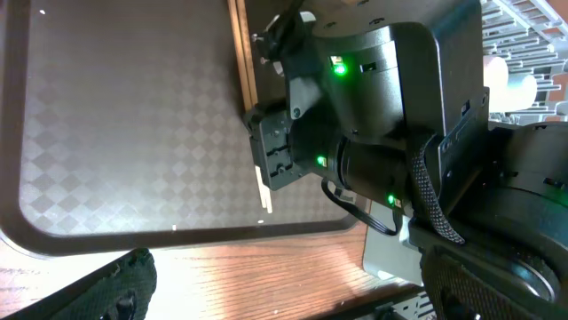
**sideways move needed to align with the brown tray at column 127, row 168, in mm? Use signs: + is right.**
-146

**What advance is still needed to bring the fingertips level with the brown tray at column 127, row 168, in mm?**
163

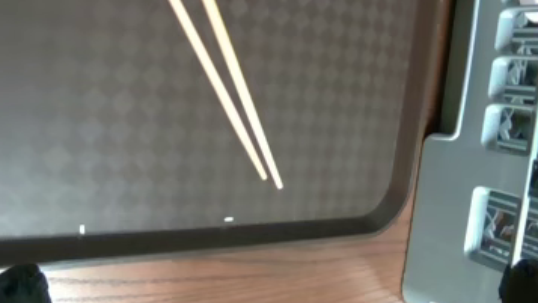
**sideways move needed to align with the chopstick at column 223, row 39, in mm? Positive means right.**
-32

**What advance is still needed to bring the fingertips level with the chopstick at column 223, row 39, in mm?**
248

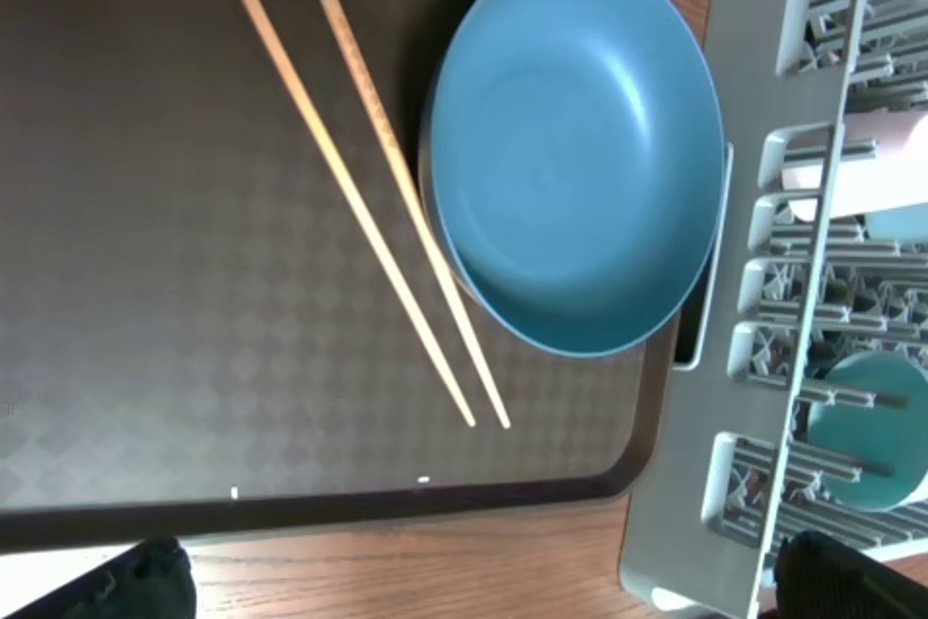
**sideways move needed to align with the chopstick at column 432, row 351, in mm? Positive means right.**
-25

**What advance is still needed to bring the fingertips level with the brown tray at column 139, row 351, in mm?**
168

